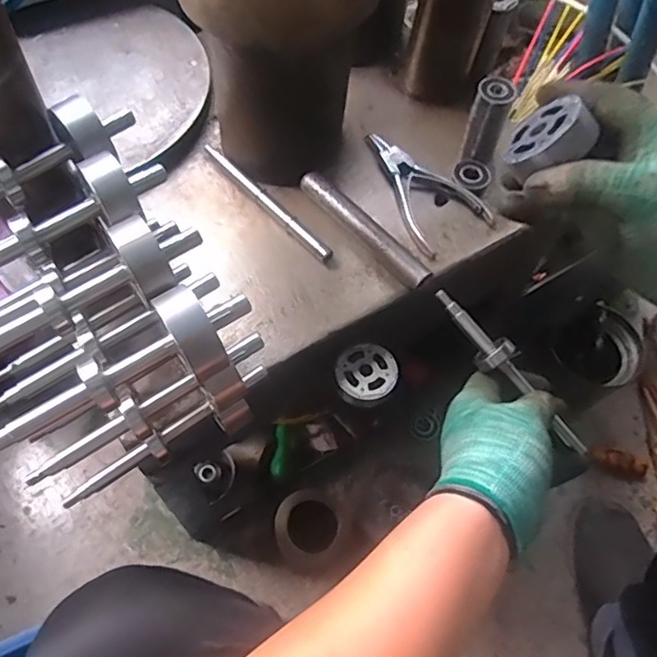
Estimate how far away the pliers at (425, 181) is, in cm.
52.4
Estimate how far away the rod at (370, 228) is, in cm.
49.9
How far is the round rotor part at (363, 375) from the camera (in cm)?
49.9
